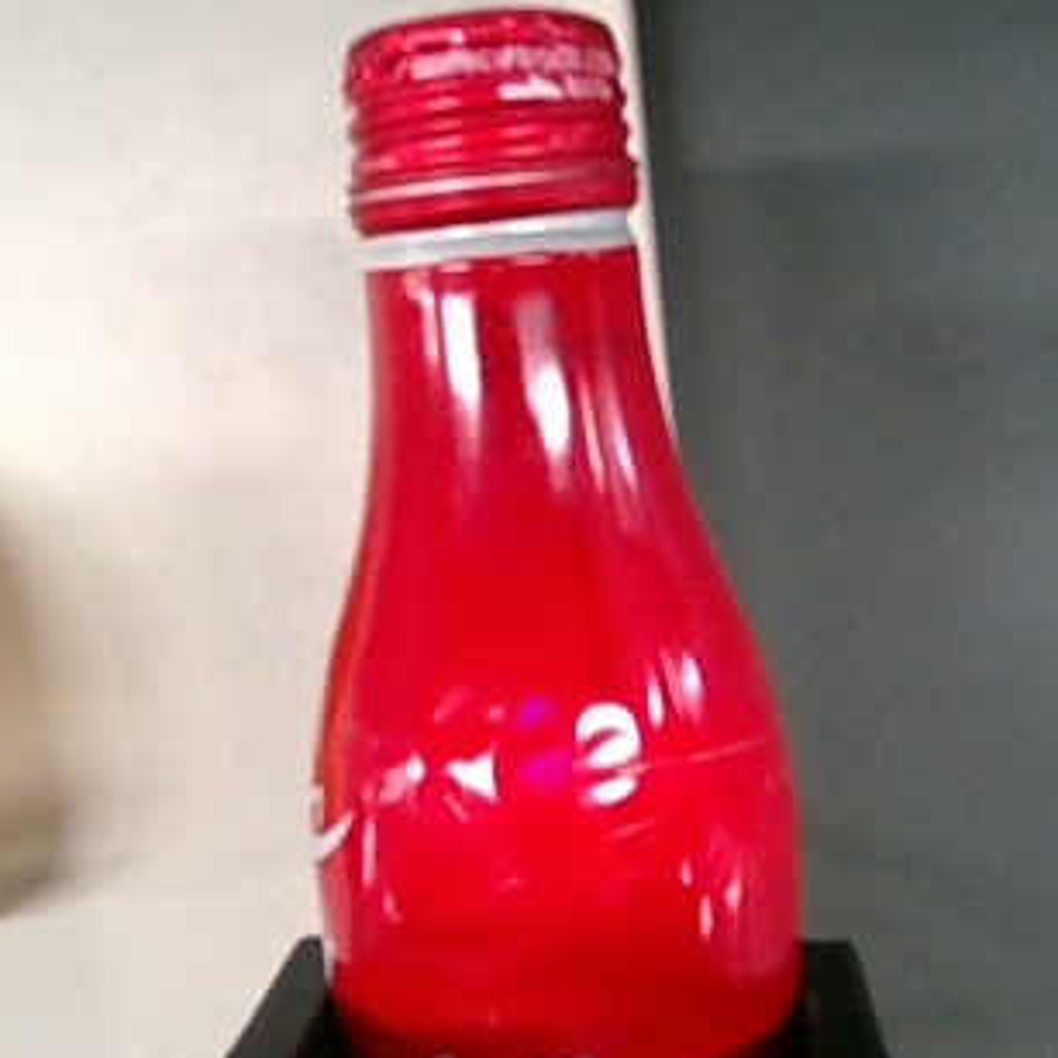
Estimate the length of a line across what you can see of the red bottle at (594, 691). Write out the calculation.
True size ≈ 4.4 cm
Endpoints: (327, 703), (767, 684)
Size in pixels = √((767 − 327)² + (703 − 684)²) = 440 px
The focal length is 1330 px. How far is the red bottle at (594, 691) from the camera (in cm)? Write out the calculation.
Distance from the camera = focal length × true size ÷ size in pixels = 1330 × 4.4 ÷ 440 = 13.3 cm
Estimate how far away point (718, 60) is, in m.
0.210
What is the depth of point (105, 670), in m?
0.224
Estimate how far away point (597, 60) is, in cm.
12.4
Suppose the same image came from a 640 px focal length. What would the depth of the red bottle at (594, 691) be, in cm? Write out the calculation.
Distance from the camera = focal length × true size ÷ size in pixels = 640 × 4.4 ÷ 440 = 6.4 cm
